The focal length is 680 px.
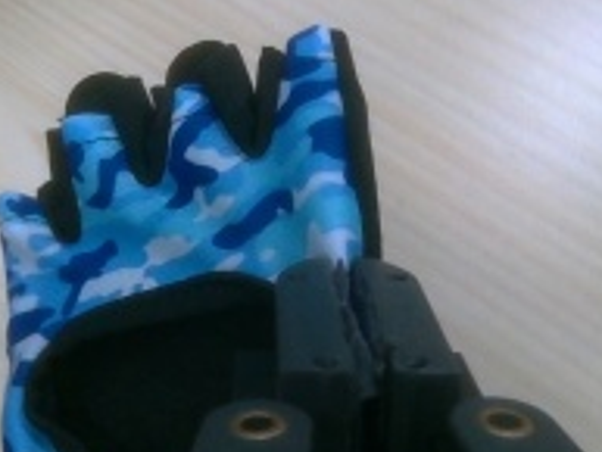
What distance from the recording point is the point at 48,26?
0.27m

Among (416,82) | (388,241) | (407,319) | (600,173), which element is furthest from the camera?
(416,82)

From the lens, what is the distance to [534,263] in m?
0.22

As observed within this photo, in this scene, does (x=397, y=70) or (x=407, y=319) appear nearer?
(x=407, y=319)

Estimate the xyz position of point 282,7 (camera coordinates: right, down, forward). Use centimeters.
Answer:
(-0.8, -9.0, 28.6)

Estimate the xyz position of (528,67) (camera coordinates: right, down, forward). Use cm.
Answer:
(8.9, -6.2, 27.4)

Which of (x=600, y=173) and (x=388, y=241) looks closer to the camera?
(x=388, y=241)

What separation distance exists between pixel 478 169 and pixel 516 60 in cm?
6.1

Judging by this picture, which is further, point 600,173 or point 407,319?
point 600,173

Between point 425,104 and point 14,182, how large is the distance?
0.15m

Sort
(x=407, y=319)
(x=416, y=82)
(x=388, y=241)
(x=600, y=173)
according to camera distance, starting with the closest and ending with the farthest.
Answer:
(x=407, y=319) → (x=388, y=241) → (x=600, y=173) → (x=416, y=82)

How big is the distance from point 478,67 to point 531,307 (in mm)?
106

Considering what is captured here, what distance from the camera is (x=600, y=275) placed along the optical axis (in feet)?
0.72

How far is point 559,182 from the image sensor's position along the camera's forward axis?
0.24 metres

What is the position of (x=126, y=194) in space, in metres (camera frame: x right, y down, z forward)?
(-0.048, -0.008, 0.186)

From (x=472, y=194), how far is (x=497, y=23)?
93 mm

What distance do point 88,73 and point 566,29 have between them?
0.19 meters

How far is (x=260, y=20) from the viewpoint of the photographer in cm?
28.1

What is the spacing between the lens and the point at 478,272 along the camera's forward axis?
0.22m

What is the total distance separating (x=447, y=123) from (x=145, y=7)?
0.13 meters

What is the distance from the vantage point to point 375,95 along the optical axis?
0.26 m

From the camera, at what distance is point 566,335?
0.21 metres

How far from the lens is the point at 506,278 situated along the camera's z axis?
21.7 centimetres
